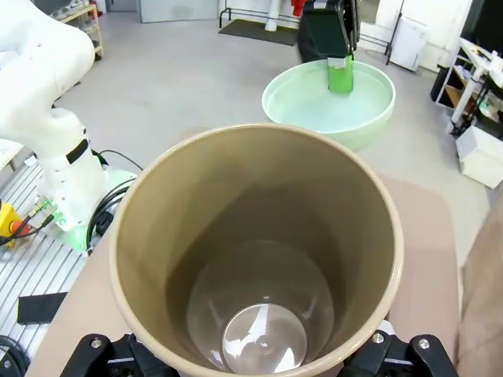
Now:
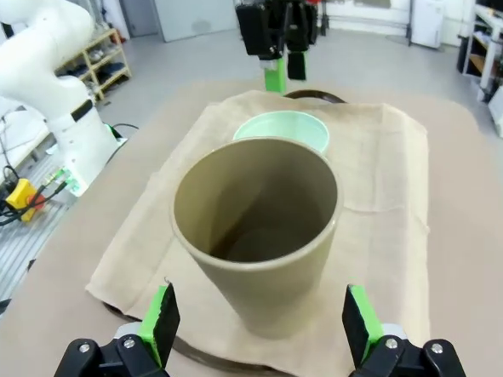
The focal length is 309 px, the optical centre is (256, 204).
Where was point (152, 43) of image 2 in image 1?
[130, 22]
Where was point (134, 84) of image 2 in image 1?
[107, 67]
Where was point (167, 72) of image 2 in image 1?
[141, 58]
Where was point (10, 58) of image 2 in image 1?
[5, 97]
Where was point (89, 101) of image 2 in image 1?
[85, 141]
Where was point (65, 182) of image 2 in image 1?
[52, 215]
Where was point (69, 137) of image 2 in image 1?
[61, 177]
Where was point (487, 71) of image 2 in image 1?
[461, 107]
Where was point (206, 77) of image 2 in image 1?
[181, 69]
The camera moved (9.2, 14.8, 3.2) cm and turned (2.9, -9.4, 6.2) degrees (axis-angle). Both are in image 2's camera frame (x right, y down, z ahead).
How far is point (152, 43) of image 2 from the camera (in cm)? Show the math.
In image 1: (130, 22)
Lens distortion: too large to triangulate
Depth by eye ≈ 374.4 cm
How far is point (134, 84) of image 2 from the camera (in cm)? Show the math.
In image 1: (107, 67)
Lens distortion: too large to triangulate
Depth by eye ≈ 279.7 cm
